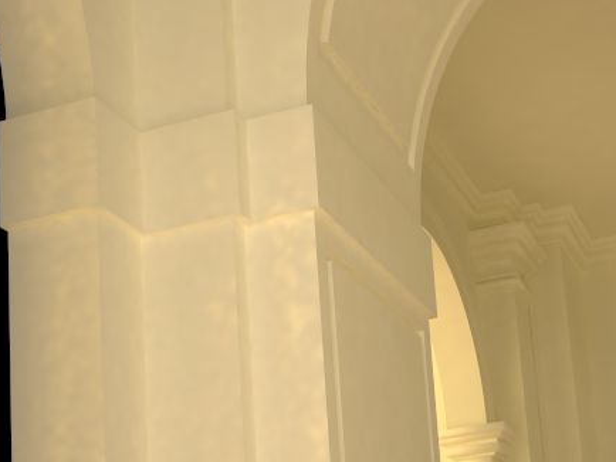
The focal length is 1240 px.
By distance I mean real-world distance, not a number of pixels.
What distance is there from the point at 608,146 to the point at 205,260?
7.13 meters

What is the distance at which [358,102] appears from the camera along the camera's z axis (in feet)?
18.9

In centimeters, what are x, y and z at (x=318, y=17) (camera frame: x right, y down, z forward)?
(5, -83, 533)

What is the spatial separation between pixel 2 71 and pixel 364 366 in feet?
5.94

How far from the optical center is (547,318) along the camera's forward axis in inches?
485

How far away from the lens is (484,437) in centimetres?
1085

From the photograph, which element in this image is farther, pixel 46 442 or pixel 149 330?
pixel 149 330

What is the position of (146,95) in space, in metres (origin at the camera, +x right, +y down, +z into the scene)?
(-0.64, -0.52, 5.32)

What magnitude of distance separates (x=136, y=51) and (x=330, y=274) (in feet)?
4.06

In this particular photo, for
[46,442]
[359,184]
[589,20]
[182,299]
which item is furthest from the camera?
[589,20]

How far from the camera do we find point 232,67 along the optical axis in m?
5.28

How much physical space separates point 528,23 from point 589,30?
491 mm

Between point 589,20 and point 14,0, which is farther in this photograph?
point 589,20

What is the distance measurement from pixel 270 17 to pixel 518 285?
22.6ft

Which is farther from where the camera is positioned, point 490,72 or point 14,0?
point 490,72

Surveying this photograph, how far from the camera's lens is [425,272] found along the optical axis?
240 inches

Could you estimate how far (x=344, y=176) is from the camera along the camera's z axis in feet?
17.2

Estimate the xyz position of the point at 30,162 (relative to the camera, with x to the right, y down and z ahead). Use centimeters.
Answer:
(-104, -24, 498)

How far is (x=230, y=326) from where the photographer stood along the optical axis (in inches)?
189

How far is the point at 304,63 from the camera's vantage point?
519 cm

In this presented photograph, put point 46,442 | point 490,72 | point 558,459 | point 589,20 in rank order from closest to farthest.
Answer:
point 46,442, point 589,20, point 490,72, point 558,459

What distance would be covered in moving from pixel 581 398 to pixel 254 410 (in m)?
8.04

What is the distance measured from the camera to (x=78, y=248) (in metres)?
4.82
